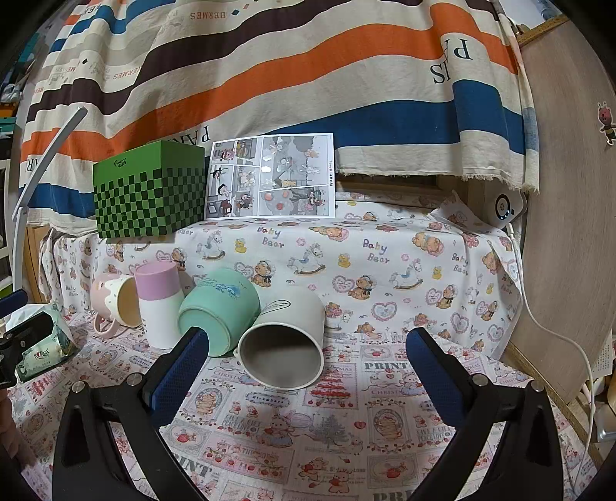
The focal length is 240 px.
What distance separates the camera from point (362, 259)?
28.8 centimetres

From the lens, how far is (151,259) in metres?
0.31

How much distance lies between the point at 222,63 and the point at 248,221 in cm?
33.6

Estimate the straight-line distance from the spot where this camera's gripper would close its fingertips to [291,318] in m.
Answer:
0.09

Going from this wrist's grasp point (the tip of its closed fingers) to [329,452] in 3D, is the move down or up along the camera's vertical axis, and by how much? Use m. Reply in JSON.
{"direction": "down", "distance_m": 0.120}

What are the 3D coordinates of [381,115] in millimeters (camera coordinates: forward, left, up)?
(281, -106, 206)

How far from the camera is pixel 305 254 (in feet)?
0.96

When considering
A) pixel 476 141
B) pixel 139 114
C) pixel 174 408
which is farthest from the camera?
pixel 139 114

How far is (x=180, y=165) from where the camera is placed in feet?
0.99

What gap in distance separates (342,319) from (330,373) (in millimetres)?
91

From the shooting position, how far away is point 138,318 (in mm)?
307

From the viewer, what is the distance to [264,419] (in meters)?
0.18

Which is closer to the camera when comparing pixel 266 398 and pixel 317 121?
pixel 266 398

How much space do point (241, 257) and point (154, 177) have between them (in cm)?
16.8

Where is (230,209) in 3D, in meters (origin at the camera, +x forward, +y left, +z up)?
(0.383, 0.132, 0.085)

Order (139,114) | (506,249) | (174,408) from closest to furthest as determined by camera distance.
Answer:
(174,408), (506,249), (139,114)

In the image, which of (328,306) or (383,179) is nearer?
(328,306)

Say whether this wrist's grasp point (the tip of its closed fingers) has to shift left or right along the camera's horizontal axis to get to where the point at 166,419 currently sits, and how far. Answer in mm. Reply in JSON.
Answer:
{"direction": "left", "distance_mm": 51}

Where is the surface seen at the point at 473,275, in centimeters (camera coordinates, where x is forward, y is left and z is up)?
(26.7, -22.9, -2.2)

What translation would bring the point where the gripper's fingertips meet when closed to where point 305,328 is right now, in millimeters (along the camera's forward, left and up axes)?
(75, 2, -25)

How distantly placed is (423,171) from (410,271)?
0.14 metres

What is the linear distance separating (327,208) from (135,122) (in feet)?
1.31

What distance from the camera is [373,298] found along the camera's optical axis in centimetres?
30.8

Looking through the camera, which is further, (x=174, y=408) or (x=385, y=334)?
(x=385, y=334)

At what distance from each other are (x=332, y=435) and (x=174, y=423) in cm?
14.6

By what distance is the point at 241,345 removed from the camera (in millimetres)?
212

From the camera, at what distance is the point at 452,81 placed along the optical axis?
18.2 centimetres
